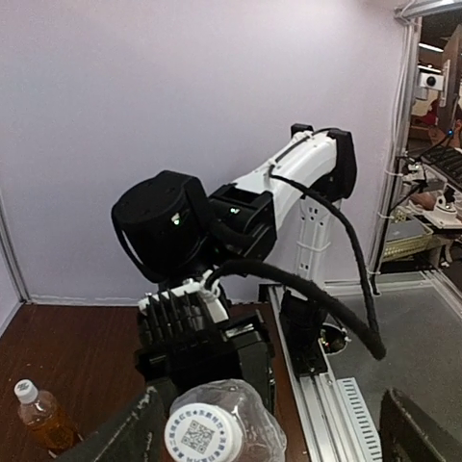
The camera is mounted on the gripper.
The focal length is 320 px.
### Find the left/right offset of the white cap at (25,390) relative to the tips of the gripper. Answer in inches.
12.7 inches to the left

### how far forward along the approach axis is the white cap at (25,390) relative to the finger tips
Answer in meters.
approximately 0.137 meters

